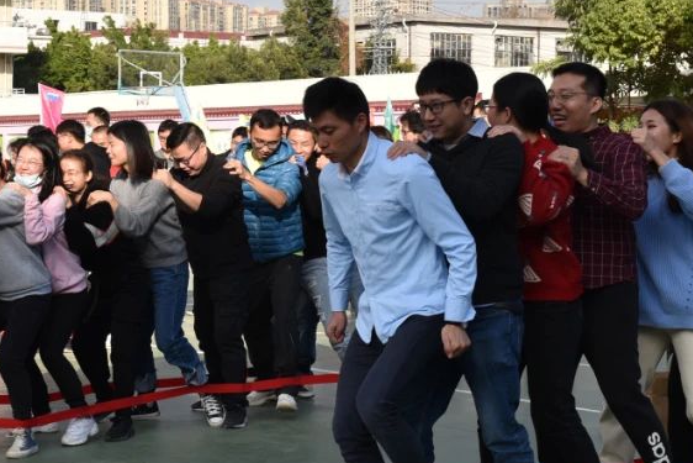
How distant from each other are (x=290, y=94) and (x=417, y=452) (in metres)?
41.4

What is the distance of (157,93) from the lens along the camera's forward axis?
5390 cm

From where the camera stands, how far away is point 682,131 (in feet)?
21.5

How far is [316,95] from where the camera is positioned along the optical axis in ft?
19.5

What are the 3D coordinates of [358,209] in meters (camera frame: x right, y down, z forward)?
(0.04, -0.08, 5.99)

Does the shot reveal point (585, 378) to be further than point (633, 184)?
Yes

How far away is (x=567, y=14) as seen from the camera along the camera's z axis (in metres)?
50.3

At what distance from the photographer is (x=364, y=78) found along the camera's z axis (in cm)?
4704

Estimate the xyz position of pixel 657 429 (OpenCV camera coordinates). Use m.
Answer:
(1.26, 0.80, 6.48)

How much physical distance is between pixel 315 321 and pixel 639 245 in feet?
13.0

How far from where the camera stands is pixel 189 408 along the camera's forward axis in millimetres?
10009

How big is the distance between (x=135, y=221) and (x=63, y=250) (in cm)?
51

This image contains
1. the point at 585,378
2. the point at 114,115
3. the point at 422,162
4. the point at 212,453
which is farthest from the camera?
the point at 114,115

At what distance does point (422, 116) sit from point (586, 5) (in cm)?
4220

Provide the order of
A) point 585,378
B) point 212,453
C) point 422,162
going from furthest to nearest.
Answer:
point 585,378, point 212,453, point 422,162

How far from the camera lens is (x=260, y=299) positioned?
961 centimetres

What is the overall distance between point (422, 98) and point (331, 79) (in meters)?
0.37

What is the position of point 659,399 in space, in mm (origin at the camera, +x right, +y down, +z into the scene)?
(1419, 764, 7274)

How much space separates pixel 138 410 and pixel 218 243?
4.03 ft

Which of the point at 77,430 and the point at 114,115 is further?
the point at 114,115

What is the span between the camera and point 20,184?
837cm

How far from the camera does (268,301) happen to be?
971 centimetres

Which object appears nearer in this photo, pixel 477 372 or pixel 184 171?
pixel 477 372
